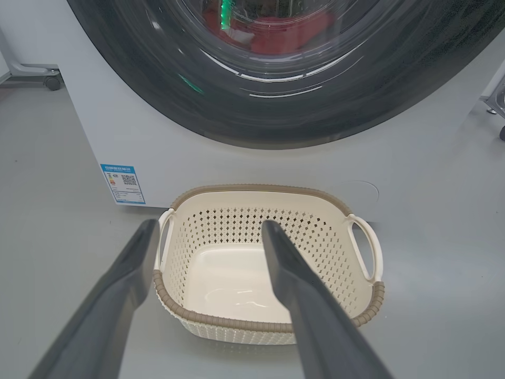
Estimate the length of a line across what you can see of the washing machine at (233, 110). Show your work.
Real size ≈ 57.0 cm
Endpoints: (77, 110), (470, 110)
Apparent size = 470 - 77 = 393 px
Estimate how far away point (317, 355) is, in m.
0.07
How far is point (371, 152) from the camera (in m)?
0.40
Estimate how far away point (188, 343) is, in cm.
38.1
